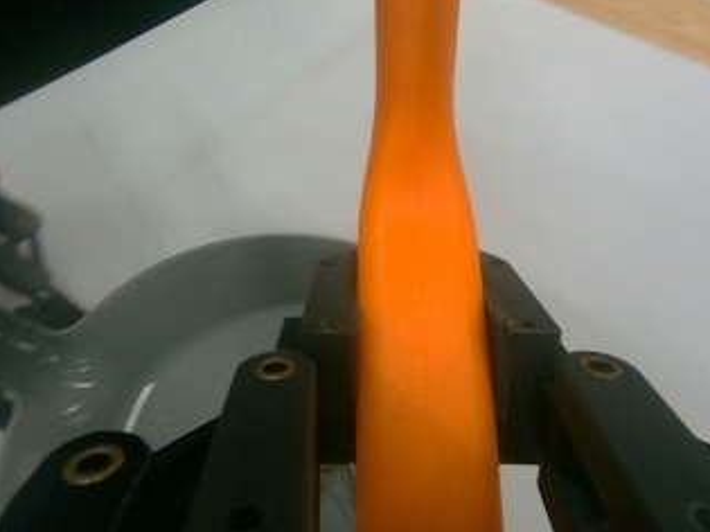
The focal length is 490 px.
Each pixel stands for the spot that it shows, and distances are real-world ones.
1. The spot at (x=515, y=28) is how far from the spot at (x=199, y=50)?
That's roughly 21.7 cm.
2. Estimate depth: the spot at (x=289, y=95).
It's about 30.8 cm away.
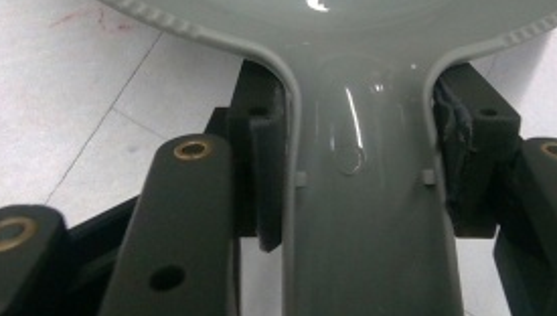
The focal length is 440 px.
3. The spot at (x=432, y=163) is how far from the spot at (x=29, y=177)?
That's roughly 10.4 cm.
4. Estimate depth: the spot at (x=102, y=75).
It's about 12.7 cm away.
